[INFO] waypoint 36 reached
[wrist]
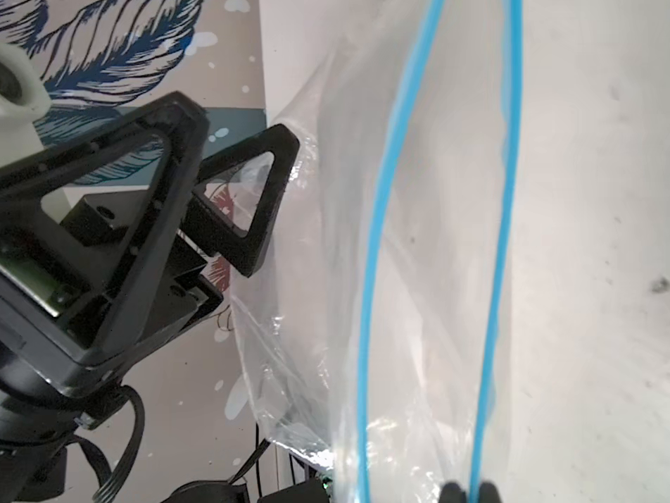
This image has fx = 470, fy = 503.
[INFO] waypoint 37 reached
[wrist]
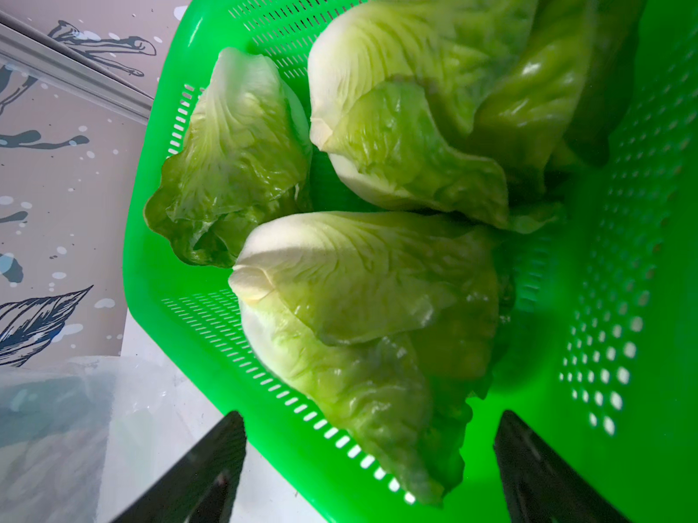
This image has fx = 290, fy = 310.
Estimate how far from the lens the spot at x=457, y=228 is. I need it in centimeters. 12.5 cm
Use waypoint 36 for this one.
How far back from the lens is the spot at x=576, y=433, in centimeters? 15.3 cm
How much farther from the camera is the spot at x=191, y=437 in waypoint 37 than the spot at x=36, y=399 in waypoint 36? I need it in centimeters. 12.9 cm
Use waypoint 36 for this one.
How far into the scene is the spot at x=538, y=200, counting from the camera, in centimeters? 15.7 cm
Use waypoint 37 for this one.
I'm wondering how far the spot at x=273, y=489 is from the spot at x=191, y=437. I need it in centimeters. 14.8 cm
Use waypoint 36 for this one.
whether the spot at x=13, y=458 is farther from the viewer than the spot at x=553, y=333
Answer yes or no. yes
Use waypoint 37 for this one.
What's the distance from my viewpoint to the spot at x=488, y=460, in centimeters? 13.8 cm
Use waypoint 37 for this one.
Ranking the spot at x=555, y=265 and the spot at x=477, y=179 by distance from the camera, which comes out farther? the spot at x=555, y=265
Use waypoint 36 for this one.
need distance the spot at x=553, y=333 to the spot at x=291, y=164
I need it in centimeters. 16.8 cm
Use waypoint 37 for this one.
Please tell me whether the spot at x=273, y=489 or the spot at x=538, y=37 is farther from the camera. the spot at x=273, y=489
